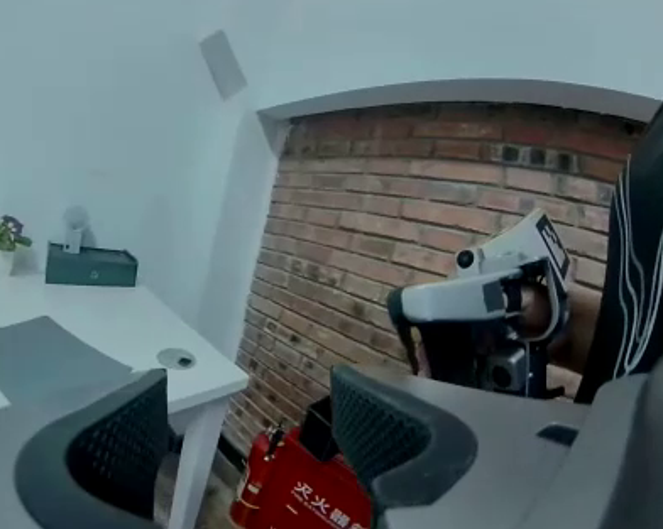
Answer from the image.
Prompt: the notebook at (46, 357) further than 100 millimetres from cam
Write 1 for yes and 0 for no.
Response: 1

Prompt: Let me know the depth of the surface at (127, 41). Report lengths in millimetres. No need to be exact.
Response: ~431 millimetres

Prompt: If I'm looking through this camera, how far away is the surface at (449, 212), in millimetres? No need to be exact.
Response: ~630 millimetres

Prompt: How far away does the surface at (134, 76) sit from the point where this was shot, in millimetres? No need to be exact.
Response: ~489 millimetres

